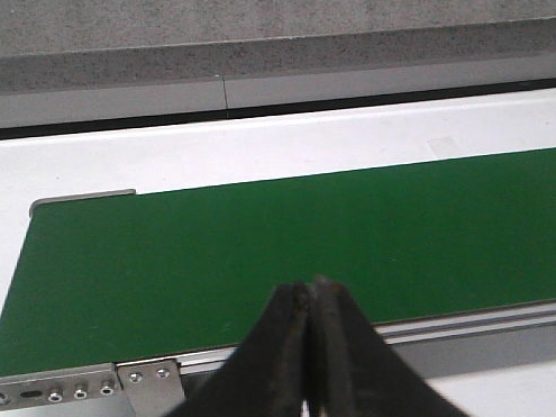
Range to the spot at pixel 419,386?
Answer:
I'd say 7.1 cm.
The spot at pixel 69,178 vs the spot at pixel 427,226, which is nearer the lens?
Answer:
The spot at pixel 427,226 is nearer the lens.
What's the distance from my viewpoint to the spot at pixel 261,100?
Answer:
Estimated at 63.1 cm.
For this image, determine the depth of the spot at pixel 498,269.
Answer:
36.6 cm, roughly.
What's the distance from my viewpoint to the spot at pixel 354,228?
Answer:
The spot at pixel 354,228 sits about 40.2 cm away.
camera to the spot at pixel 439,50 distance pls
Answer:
Around 59.9 cm.
